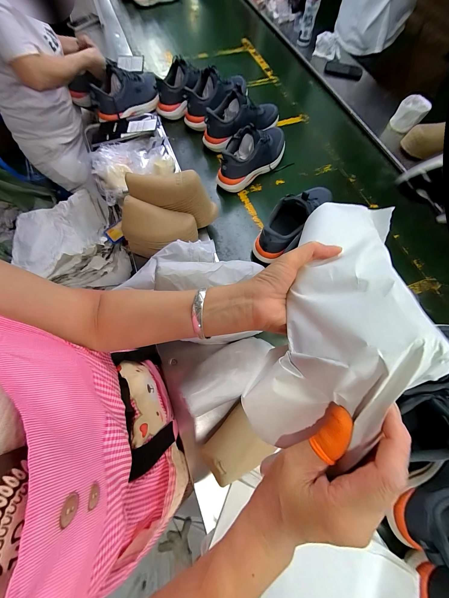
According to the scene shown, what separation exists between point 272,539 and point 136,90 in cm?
125.9

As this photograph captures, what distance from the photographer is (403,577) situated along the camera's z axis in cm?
38.4

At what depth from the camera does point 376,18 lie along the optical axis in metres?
1.04

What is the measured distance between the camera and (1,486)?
0.414 ft

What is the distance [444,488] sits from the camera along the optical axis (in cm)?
41.9

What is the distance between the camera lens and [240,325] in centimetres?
23.9

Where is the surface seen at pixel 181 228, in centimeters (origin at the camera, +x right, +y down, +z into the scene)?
(-11.2, -18.5, 58.8)

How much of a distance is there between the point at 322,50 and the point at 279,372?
164.3cm

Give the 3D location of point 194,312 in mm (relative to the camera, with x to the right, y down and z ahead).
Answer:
(-33, 15, 247)

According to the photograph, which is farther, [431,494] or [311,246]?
[431,494]

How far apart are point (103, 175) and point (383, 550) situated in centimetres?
112.3

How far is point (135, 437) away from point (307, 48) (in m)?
1.82

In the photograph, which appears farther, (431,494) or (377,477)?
(431,494)

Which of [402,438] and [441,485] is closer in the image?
[402,438]

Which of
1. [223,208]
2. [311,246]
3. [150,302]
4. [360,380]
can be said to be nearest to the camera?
[360,380]

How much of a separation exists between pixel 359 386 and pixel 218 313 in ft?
0.45

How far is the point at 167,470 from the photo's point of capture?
34.4 cm

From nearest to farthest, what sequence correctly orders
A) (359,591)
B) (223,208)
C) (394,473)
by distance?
(394,473) → (359,591) → (223,208)

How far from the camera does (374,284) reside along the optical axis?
19.3cm

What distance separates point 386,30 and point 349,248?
1.60m

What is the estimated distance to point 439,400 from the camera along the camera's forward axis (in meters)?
0.44

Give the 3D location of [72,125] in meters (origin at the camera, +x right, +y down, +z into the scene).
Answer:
(-0.612, -0.700, 0.904)

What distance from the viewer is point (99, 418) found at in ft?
0.67
